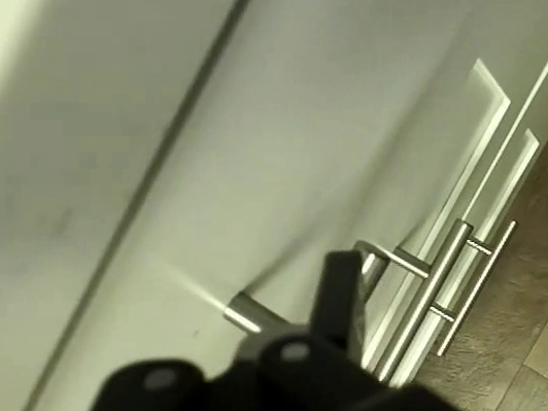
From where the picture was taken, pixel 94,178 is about 0.13 m away.
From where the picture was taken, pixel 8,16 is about 0.10 m away.
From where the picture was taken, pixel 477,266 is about 0.79 m away.
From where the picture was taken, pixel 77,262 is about 0.14 m away.
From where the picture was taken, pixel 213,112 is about 0.17 m away.
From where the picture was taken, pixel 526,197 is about 0.97 m away.
